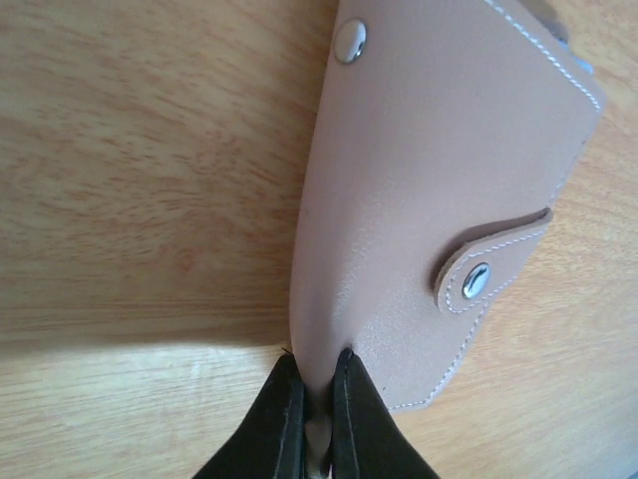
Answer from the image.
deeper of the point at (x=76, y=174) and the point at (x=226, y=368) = point at (x=226, y=368)
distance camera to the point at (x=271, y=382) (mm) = 75
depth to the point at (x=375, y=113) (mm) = 70
